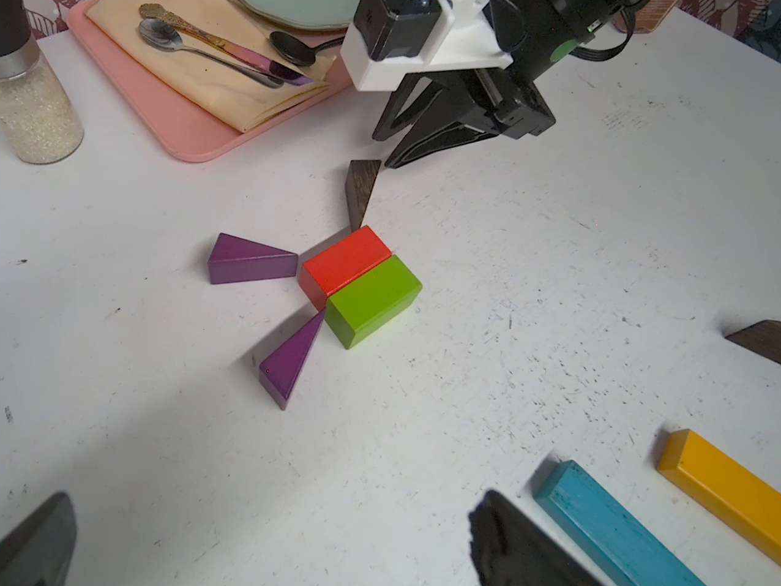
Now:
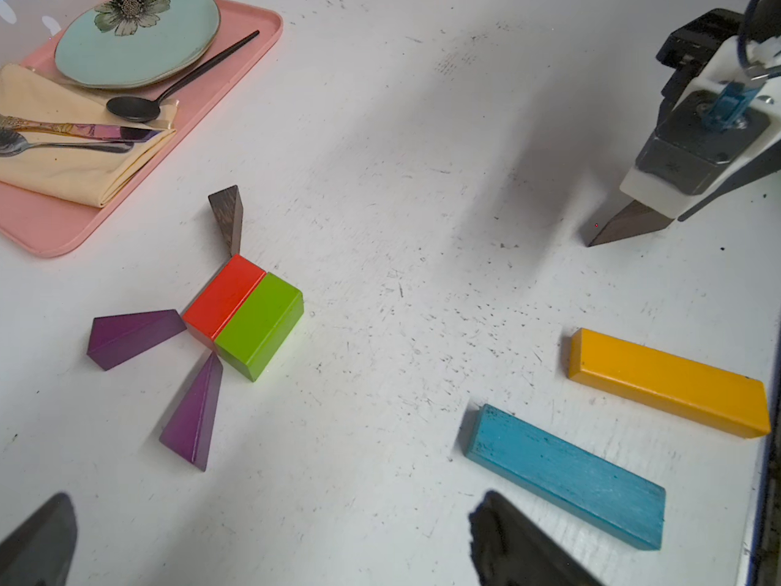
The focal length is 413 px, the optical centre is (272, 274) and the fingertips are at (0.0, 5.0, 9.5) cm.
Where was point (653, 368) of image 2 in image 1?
[752, 495]
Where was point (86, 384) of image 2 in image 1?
[191, 289]
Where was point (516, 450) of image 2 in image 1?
[592, 514]
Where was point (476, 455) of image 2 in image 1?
[549, 502]
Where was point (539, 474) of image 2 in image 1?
[608, 544]
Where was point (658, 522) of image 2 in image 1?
out of view
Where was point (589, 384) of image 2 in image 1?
[677, 483]
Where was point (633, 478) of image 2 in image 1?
out of view
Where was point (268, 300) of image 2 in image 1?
[388, 281]
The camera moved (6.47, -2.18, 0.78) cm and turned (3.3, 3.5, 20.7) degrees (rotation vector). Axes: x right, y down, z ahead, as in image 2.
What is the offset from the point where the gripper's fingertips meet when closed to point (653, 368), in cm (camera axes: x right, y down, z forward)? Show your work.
Match in image 1: (752, 495)
Lens distortion: small
With the camera's turn undone = (752, 495) rotated by (-3.3, -3.5, -20.7) degrees = (752, 336)
Shift in x = 752 - 653 = 99 px
Pixels from centre = 752 - 272 = 480 px
Depth = (focal length × move right - pixels from centre × move ahead) / shift = (413 × 6.47 - 480 × 0.78) / 99 = (2672.11 - 374.4) / 99 = 2297.71 / 99 = 23.2 cm
Right of the camera ≈ 21.5 cm
Down from the camera ≈ 5.0 cm
From the fingertips = (right, down, depth) - fingertips = (21.5, 5.0, 23.2) - (0.0, 5.0, 9.5) = (21.5, 0.0, 13.7) cm
Between the fingers? no
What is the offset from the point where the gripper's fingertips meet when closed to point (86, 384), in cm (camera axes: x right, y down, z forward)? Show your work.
Match in image 1: (191, 289)
Lens distortion: small
With the camera's turn undone = (191, 289) rotated by (-3.3, -3.5, -20.7) degrees = (180, 346)
Shift in x = 180 - 86 = 94 px
Pixels from centre = 180 - 272 = -92 px
Depth = (focal length × move right - pixels from centre × move ahead) / shift = (413 × 6.47 - (-92) × 0.78) / 94 = (2672.11 - (-71.76)) / 94 = 2743.87 / 94 = 29.2 cm
Right of the camera ≈ -13.1 cm
Down from the camera ≈ 7.3 cm
From the fingertips = (right, down, depth) - fingertips = (-13.1, 7.3, 29.2) - (0.0, 5.0, 9.5) = (-13.1, 2.3, 19.7) cm
Between the fingers? no
